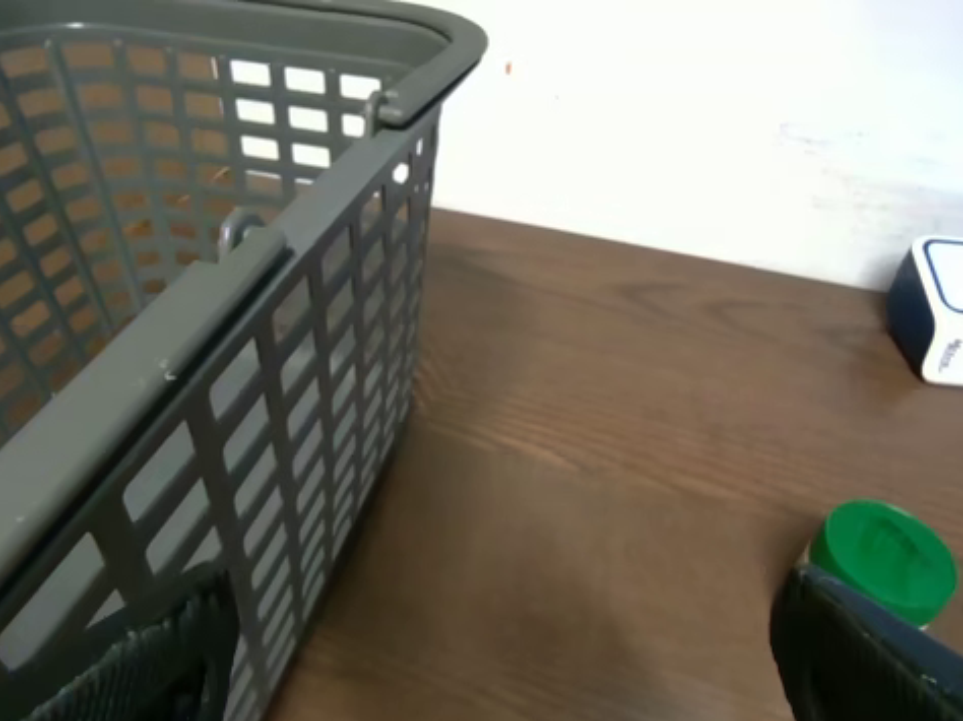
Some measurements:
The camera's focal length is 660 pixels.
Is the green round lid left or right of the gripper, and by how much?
Right: 199 mm.
